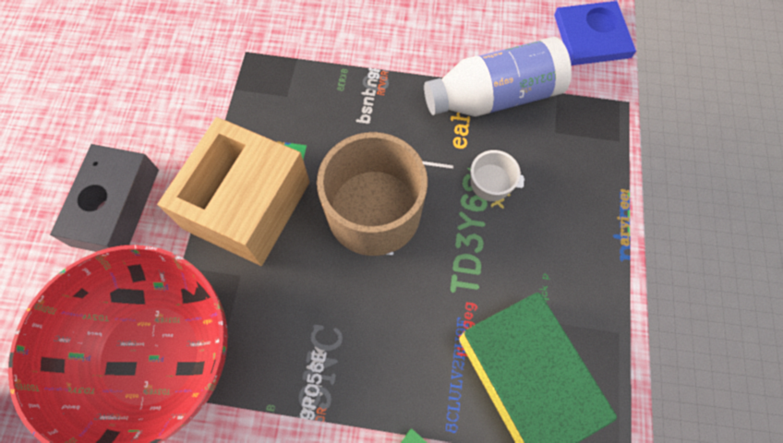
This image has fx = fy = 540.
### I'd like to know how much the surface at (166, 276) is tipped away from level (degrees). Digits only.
53

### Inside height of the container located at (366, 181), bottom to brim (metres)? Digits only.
0.06

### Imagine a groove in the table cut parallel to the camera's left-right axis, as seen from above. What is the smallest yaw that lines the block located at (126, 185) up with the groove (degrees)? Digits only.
79

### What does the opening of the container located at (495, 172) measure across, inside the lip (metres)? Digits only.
0.04

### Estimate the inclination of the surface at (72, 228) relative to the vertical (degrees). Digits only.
90

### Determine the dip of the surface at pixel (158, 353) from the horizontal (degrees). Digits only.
0

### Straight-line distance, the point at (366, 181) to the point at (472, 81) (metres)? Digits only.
0.13

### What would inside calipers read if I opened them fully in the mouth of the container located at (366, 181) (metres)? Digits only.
0.08

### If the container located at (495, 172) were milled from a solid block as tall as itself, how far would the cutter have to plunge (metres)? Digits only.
0.02

